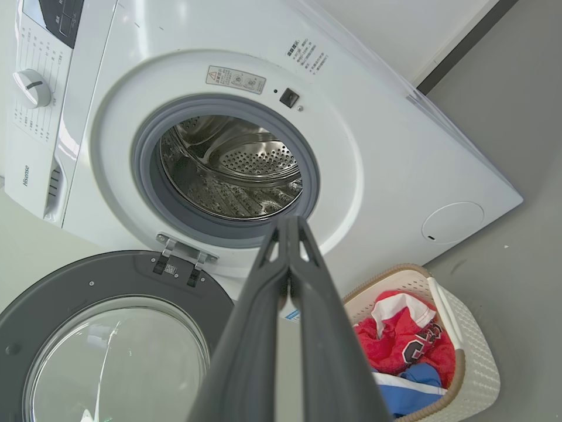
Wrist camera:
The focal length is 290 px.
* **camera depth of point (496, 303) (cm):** 51
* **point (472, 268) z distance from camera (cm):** 57
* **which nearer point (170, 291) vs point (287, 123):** point (287, 123)
